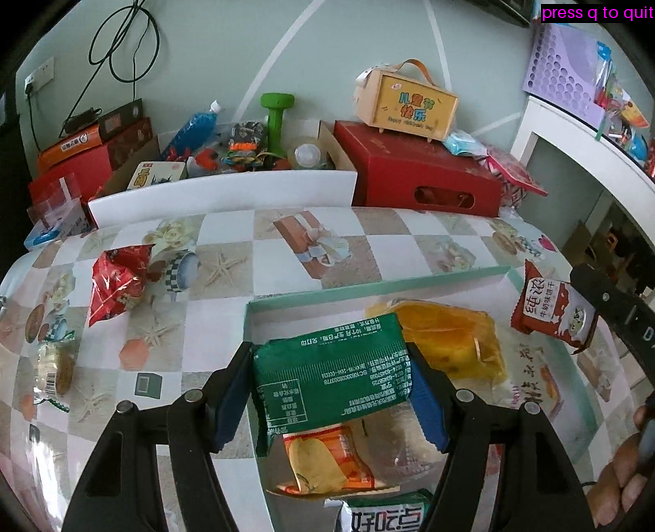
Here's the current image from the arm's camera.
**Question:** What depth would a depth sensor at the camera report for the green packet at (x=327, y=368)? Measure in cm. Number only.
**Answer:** 10.2

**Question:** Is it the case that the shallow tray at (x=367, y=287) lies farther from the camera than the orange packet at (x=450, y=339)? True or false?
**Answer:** true

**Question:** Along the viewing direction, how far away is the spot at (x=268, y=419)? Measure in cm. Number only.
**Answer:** 9.0

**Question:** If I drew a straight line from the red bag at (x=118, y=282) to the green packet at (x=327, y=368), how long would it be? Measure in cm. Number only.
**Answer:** 17.8

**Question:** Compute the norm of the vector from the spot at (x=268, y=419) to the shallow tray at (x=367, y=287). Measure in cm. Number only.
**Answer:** 13.6

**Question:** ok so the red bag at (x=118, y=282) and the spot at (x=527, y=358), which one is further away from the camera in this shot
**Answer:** red bag at (x=118, y=282)

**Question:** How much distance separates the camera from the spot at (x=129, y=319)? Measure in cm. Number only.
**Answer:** 17.7

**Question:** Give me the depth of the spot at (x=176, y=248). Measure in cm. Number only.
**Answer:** 23.5

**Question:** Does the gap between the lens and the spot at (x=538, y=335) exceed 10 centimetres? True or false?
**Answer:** true

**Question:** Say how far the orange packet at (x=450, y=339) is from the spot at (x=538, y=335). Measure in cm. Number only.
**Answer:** 8.9

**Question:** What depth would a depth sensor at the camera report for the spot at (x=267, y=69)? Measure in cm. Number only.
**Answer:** 39.7

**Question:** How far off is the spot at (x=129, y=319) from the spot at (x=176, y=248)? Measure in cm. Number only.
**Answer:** 9.3

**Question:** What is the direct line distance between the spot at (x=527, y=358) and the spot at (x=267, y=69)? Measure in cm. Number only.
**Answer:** 64.4

